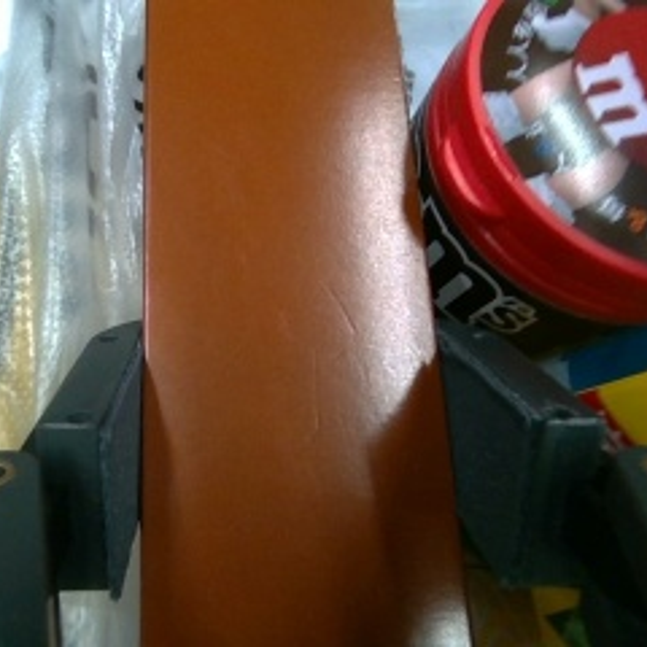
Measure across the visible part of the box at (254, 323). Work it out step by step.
Physical span ≈ 4.2 cm
Edges: (146, 323), (432, 323)
Apparent span = 432 - 146 = 286 px
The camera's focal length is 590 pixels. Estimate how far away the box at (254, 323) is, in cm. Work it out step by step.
Depth = focal length · physical span / apparent span = 590 · 4.2 / 286 = 8.7 cm
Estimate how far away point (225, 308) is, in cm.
8.7
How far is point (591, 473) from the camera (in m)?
0.067
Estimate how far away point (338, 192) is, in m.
0.091
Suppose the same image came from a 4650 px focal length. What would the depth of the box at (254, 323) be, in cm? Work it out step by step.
Depth = focal length · physical span / apparent span = 4650 · 4.2 / 286 = 68.3 cm
